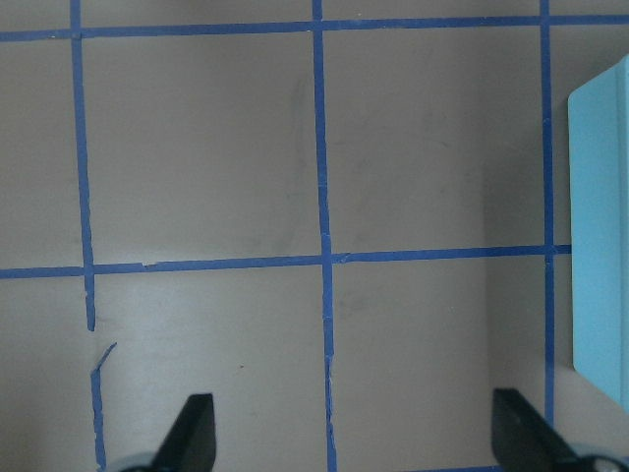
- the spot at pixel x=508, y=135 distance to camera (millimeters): 477
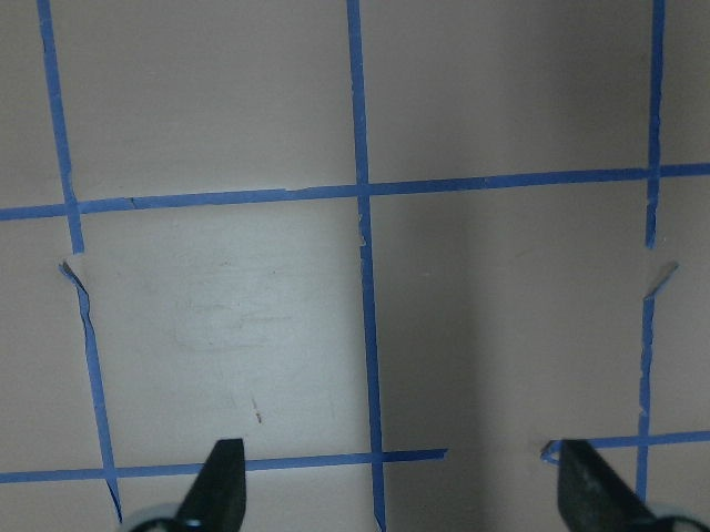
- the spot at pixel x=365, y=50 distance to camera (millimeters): 407
